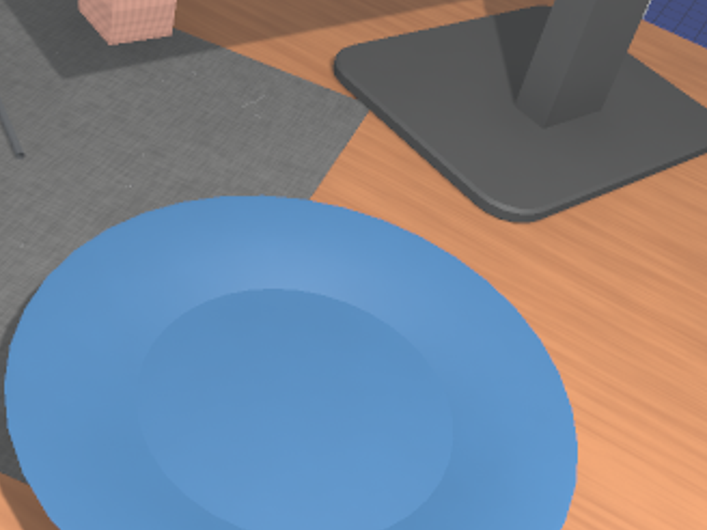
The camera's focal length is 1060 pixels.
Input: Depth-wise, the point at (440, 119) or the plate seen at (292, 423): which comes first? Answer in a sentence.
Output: The plate seen at (292, 423) is closest.
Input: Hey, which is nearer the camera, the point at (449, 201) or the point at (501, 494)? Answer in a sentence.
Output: The point at (501, 494) is the nearer one.
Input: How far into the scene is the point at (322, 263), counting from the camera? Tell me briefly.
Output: Close to 49.1cm.
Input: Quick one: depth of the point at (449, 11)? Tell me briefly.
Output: Depth: 72.8cm.
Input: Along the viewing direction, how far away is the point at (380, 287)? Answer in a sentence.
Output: It's roughly 48.8cm from the lens.
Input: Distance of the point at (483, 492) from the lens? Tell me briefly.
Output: Somewhere near 41.4cm.
